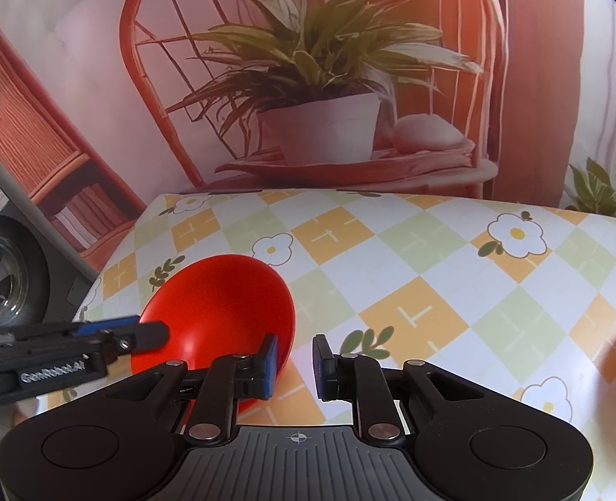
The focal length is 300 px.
Query: Measure how far pixel (71, 439) and pixel (147, 177) are from each other. Give it in cm. No need to be exact. Leave out the unit.
Result: 46
Query: Pixel (446, 215) farther than pixel (258, 386) by in cm? No need to be exact. Leave out the unit.
Result: 17
Query: Can you measure pixel (446, 215) to pixel (258, 386) in cm? No need to be exact. Leave out the unit.
Result: 23
Query: Depth ordering question: pixel (147, 177) in front of pixel (550, 316) relative to the camera? Write 1 for yes and 0 for no.
Result: 0
Query: From the camera, how far is pixel (496, 377) in cm? No need to be exact. Leave out the unit.
Result: 15
Query: Pixel (485, 153) is how far from the camera in cm? No need to be exact. Leave out the unit.
Result: 33
Query: What's the distance from my viewpoint to pixel (71, 439) in cm? No need to be exact. Leave out the unit.
Result: 4
